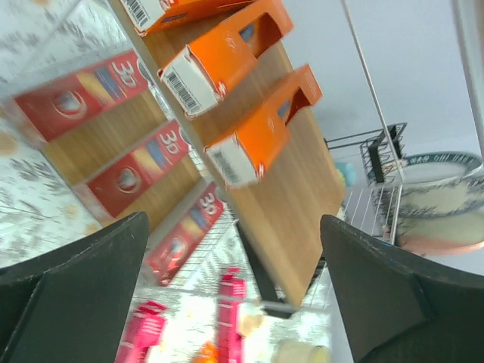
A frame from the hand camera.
In which lateral direction, left or right, does the wooden top board @ 280,211 sit relative to the gripper?
Options: right | left
Answer:
right
How far in front of the tool tip does the orange box @ 243,154 sit along the approach axis, ignoring sideways offset?
Options: 0.055 metres | 0.097 metres
Answer:
0.055 metres
How much more must the gripper move forward for its fingers to be level with the wooden top board @ 280,211?
Options: 0.340 metres | 0.033 metres | 0.156 metres | 0.071 metres
Answer:
0.071 metres
What lateral offset separates the orange box @ 243,154 from the gripper's fingertips? Give it in m.
Answer:
0.006 metres right
